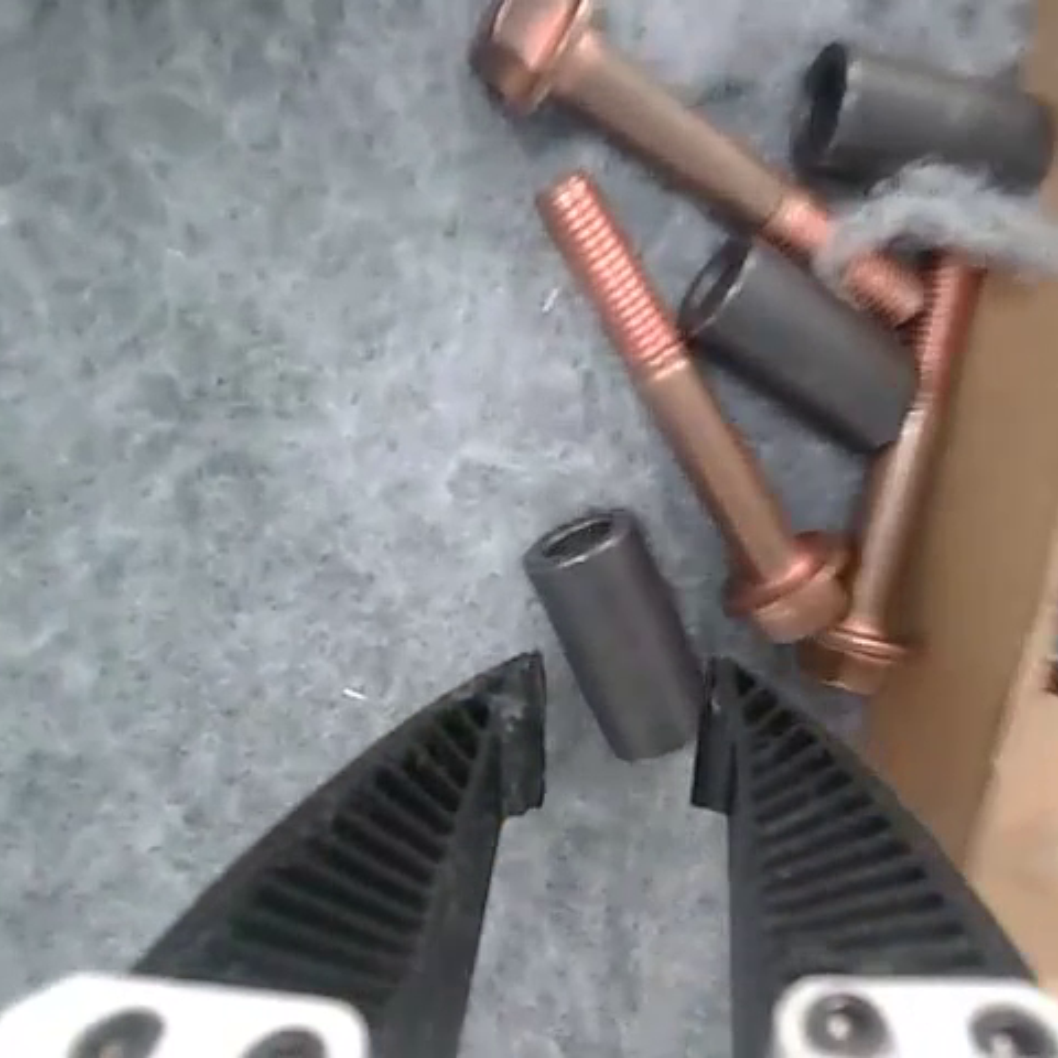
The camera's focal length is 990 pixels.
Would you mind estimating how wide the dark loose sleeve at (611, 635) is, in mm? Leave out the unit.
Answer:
18
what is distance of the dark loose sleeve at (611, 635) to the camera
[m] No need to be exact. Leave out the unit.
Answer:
0.15
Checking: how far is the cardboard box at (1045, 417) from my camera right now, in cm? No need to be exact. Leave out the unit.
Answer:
14
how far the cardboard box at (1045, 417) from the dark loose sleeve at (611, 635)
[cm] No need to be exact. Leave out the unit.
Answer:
7
